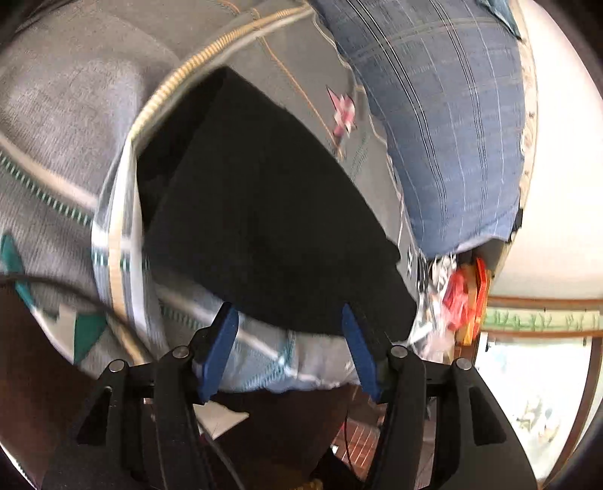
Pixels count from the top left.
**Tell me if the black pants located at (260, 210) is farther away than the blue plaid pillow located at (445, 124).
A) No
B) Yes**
A) No

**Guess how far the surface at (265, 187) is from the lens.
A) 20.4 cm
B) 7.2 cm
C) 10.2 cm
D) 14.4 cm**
D) 14.4 cm

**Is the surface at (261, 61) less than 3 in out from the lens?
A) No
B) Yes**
A) No

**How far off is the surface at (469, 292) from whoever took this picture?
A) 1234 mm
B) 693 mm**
B) 693 mm

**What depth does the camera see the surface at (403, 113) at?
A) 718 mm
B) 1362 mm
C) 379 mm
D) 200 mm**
C) 379 mm

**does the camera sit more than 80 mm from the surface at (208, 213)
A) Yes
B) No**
A) Yes

